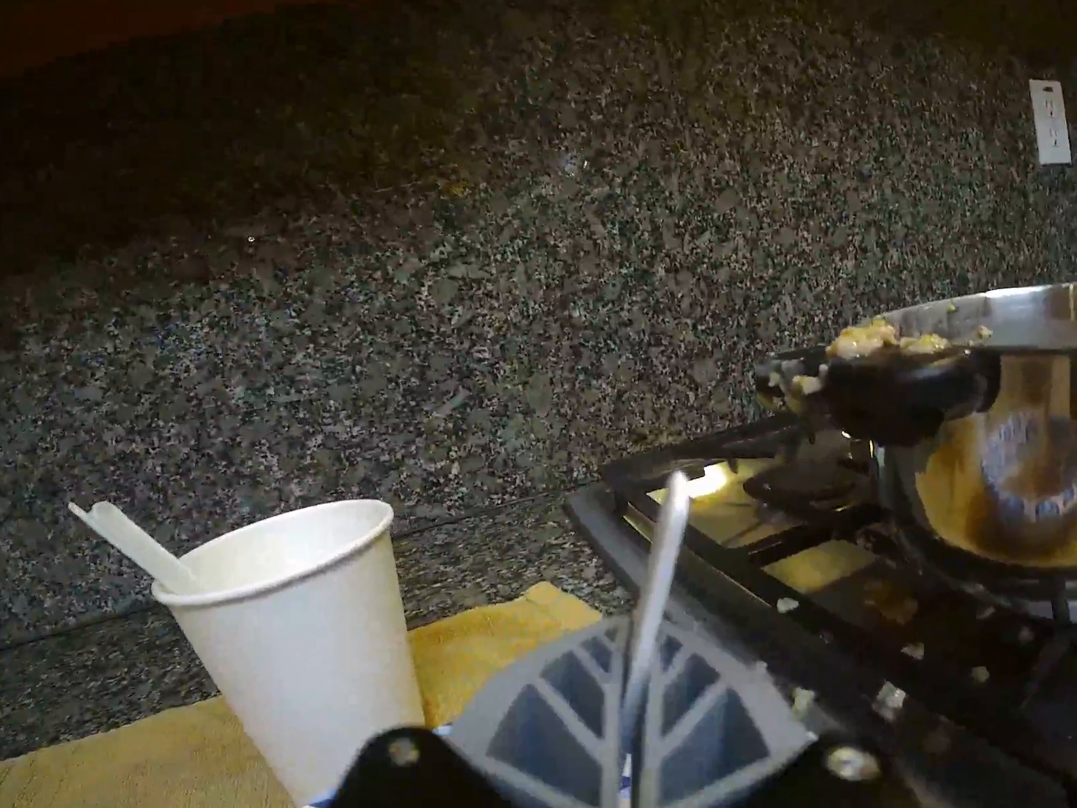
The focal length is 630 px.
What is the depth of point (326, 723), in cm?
20.7
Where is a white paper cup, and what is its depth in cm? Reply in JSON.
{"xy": [296, 622], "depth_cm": 19.4}
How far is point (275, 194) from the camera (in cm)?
47.7
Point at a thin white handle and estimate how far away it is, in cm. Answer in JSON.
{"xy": [104, 518], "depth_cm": 19.7}
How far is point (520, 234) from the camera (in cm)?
55.3
